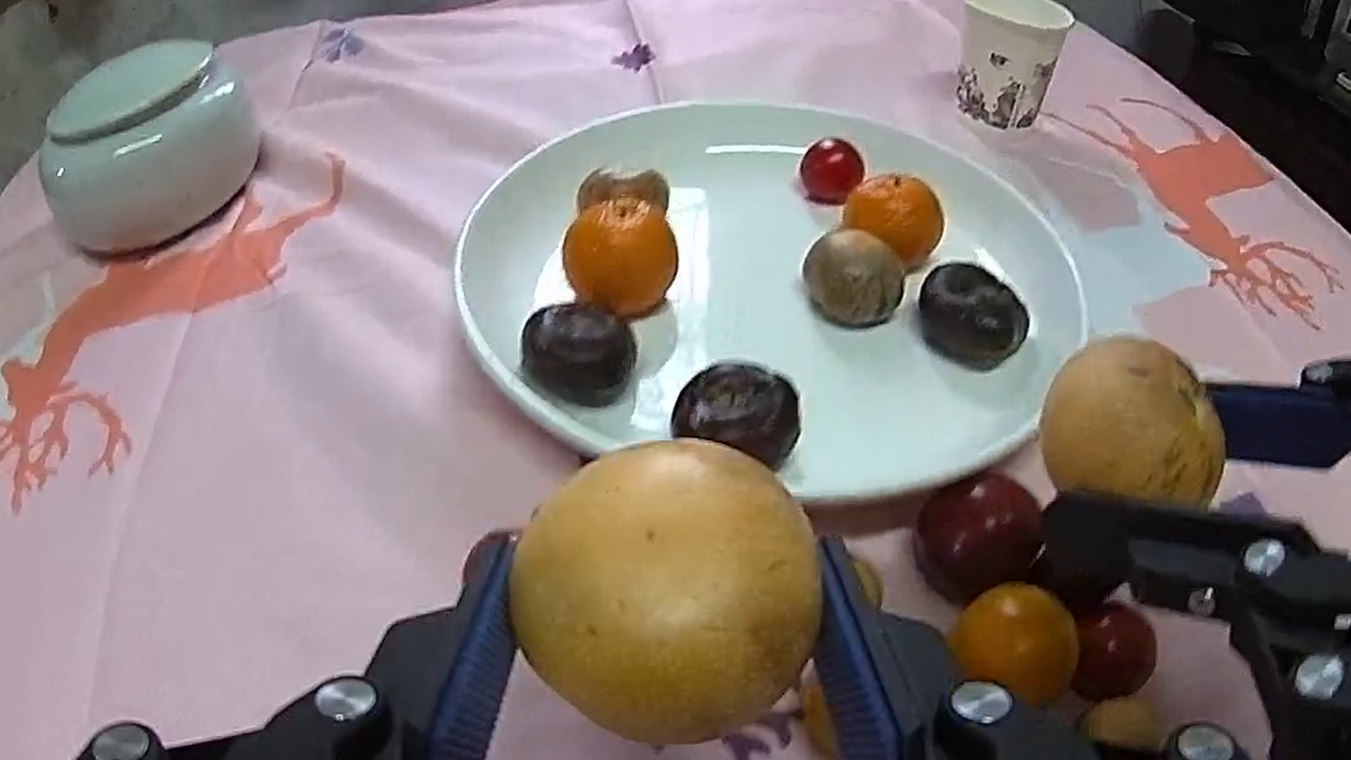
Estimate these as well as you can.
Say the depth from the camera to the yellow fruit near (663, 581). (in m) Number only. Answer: 0.096
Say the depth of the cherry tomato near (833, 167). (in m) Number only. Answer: 0.362
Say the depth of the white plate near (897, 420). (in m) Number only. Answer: 0.272
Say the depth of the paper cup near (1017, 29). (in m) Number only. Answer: 0.381
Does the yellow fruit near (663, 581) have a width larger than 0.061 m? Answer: no
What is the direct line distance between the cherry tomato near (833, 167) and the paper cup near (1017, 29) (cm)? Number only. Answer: 15.1
